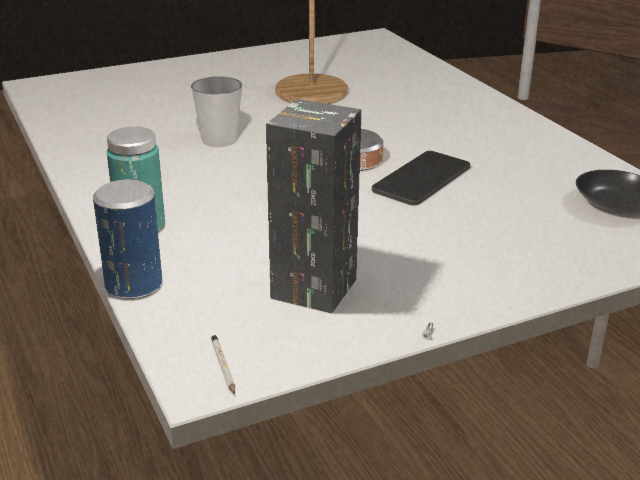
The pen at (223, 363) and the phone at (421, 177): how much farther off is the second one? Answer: 1.2 feet.
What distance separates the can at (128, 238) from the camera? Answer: 3.2 feet.
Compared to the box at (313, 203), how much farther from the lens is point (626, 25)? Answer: 3.9 feet.
